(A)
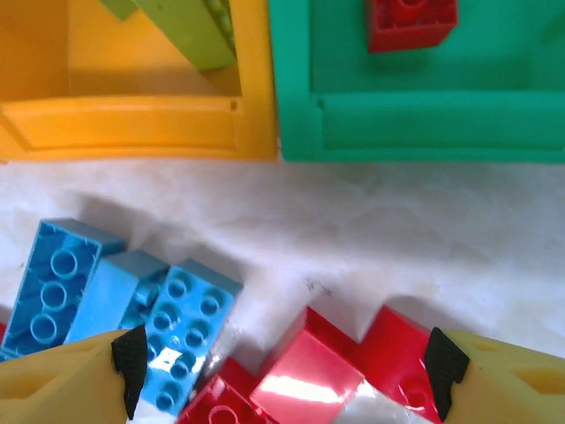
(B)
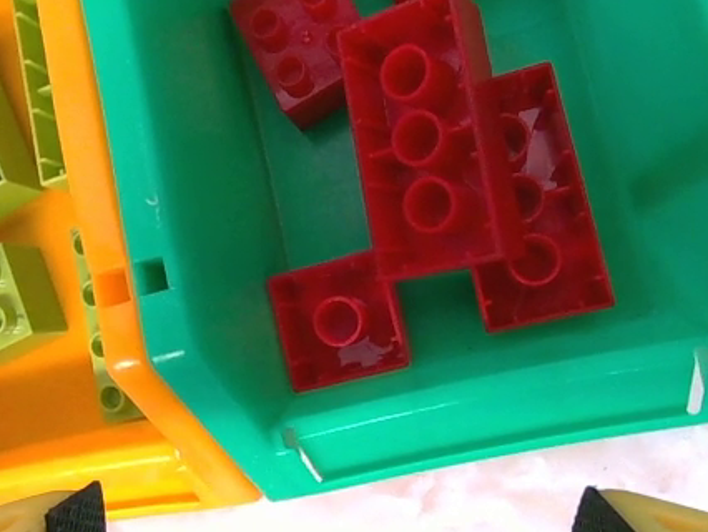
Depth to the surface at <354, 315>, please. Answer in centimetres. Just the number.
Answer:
17
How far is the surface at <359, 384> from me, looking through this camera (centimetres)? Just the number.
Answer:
16
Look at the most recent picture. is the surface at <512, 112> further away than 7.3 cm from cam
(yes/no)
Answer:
Yes
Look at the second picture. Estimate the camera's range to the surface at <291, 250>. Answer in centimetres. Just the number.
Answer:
20
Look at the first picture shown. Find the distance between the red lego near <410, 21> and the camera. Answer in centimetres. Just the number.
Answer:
14
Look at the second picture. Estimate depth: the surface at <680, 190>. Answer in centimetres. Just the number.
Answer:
14
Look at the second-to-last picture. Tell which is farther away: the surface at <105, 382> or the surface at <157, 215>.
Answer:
surface at <157, 215>
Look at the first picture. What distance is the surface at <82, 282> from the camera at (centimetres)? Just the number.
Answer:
16
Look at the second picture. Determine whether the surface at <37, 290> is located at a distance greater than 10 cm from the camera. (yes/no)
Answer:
Yes
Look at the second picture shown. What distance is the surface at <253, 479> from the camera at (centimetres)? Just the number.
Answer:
16
